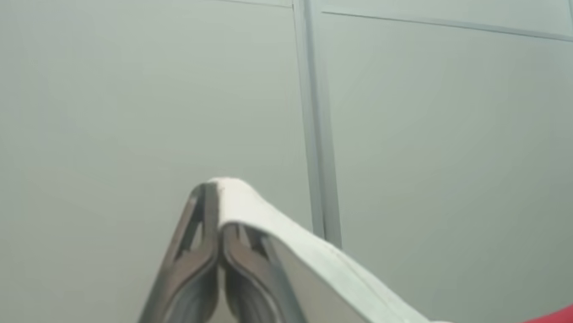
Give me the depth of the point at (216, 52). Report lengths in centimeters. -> 61.7 centimeters
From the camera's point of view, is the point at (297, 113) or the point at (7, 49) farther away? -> the point at (297, 113)
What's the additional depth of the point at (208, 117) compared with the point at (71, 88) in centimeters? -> 8.7 centimeters
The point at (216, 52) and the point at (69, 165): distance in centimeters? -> 26.7 centimeters
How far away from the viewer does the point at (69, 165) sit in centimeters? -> 50.4 centimeters
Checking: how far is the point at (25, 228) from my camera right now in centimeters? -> 47.5 centimeters
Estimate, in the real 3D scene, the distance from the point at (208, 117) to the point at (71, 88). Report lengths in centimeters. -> 19.2 centimeters
